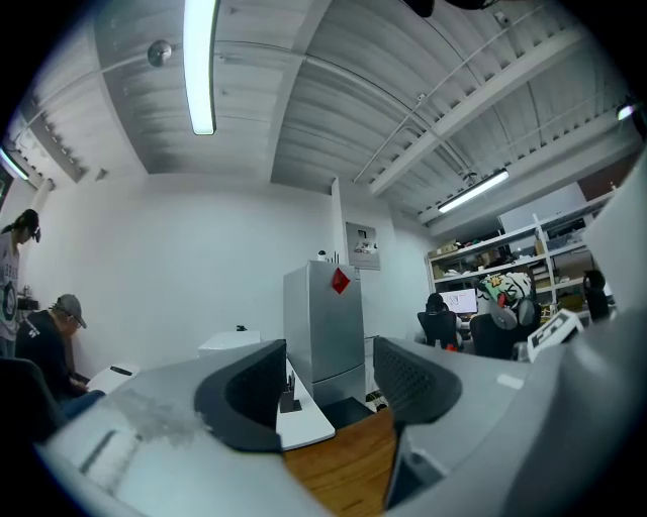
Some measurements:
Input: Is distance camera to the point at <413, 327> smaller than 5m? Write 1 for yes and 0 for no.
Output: 1
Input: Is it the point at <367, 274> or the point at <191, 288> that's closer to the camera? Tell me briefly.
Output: The point at <191, 288> is closest.
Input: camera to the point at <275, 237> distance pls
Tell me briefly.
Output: Maybe 1.58m.
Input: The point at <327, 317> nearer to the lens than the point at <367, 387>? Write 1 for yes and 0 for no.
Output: 1
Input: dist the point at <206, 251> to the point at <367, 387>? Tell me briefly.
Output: Close to 2.19m.
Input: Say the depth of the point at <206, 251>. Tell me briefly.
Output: It's 1.26m away.
